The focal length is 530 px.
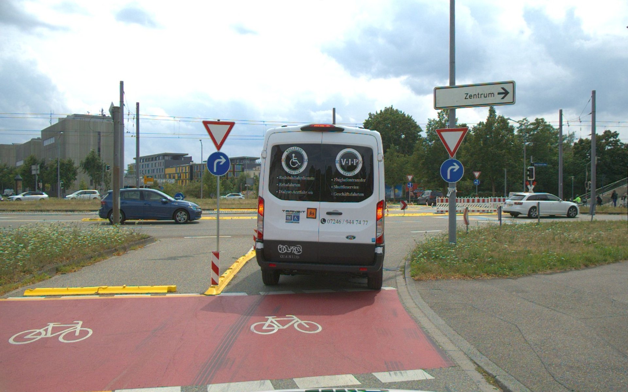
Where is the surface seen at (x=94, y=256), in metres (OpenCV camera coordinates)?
(-4.76, 1.28, 11.16)

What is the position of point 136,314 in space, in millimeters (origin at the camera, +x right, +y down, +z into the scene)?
(-2249, 1434, 6504)

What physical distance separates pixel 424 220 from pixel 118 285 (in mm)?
20612

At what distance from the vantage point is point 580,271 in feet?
35.0

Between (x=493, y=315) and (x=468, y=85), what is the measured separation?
7.92 meters

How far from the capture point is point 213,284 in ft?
26.6

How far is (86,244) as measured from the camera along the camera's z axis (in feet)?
39.5

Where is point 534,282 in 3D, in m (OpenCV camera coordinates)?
(3.82, 1.52, 9.36)

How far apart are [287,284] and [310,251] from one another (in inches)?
58.2

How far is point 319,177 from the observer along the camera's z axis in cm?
781

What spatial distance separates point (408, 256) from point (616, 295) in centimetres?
550

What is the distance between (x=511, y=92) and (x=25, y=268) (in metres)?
11.1

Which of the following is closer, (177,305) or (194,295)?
(177,305)

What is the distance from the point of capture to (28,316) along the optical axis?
6.29 meters

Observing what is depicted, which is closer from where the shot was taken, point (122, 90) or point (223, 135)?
point (223, 135)

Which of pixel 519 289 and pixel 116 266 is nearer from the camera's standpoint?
pixel 519 289

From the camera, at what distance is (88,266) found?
10541 millimetres

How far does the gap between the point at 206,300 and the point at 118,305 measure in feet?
3.85

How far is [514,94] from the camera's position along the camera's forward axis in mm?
13000

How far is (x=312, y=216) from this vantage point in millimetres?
7692

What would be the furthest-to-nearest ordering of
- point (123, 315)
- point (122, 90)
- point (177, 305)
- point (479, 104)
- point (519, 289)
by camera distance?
point (122, 90)
point (479, 104)
point (519, 289)
point (177, 305)
point (123, 315)

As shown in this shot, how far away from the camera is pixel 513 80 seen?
12.9 metres

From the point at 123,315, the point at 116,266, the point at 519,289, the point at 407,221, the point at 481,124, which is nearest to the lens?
the point at 123,315
